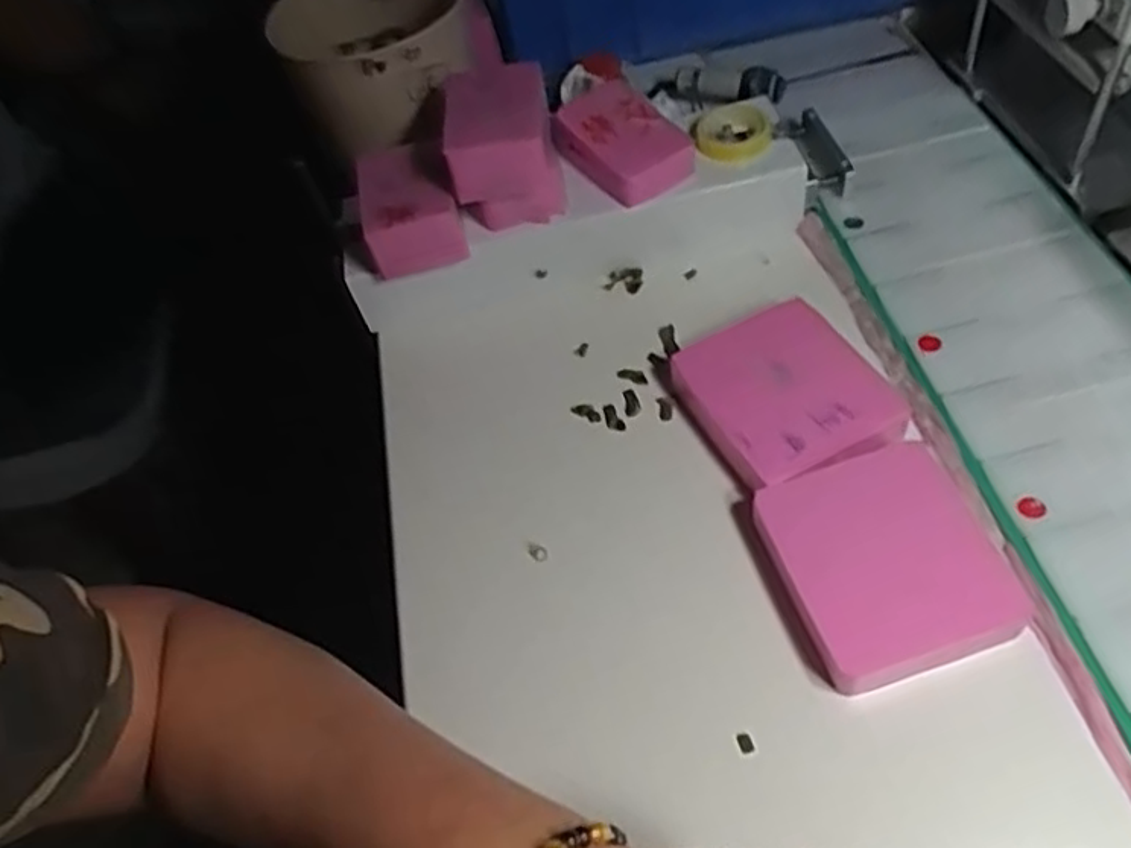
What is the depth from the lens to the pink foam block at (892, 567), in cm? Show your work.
Edges: (844, 460), (946, 664)
True size across the line of sight ≈ 9.4 cm
Apparent size = √((946 - 844)² + (664 - 460)²) = 228 px
Focal length ≈ 860 px
Distance = focal length · true size / apparent size = 860 · 9.4 / 228 = 35.5 cm
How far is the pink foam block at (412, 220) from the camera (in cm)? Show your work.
Edges: (394, 147), (426, 271)
True size across the line of sight ≈ 6.9 cm
Apparent size = √((426 - 394)² + (271 - 147)²) = 128 px
Distance = focal length · true size / apparent size = 860 · 6.9 / 128 = 46.4 cm
